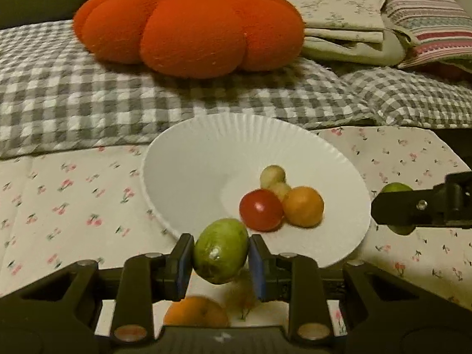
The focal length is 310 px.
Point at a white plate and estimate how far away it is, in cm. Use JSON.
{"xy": [201, 165], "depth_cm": 30.4}
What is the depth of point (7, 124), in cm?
30.3
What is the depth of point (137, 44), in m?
0.335
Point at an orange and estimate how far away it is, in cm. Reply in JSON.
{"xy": [192, 310], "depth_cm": 17.2}
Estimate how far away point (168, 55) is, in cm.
32.9
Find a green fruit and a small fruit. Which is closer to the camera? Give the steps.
Green fruit: at (220, 250), depth ~ 13.6 cm
Small fruit: at (303, 203), depth ~ 24.6 cm
Depths: 13.6 < 24.6
Closer: green fruit
